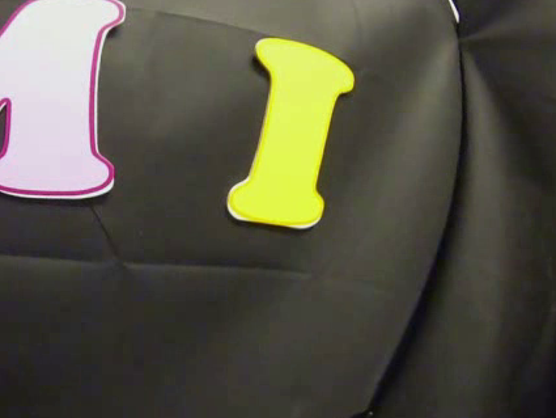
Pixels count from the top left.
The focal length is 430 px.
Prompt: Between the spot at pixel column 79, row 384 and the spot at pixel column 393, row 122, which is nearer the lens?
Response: The spot at pixel column 79, row 384, it seems.

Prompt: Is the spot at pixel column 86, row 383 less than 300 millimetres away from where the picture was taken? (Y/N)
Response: N.

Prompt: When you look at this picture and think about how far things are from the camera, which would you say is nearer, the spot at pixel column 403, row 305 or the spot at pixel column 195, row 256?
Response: The nearer one is the spot at pixel column 195, row 256.

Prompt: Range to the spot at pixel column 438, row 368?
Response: Maybe 917 millimetres.

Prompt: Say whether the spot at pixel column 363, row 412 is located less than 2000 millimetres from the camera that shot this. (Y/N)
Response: Y.

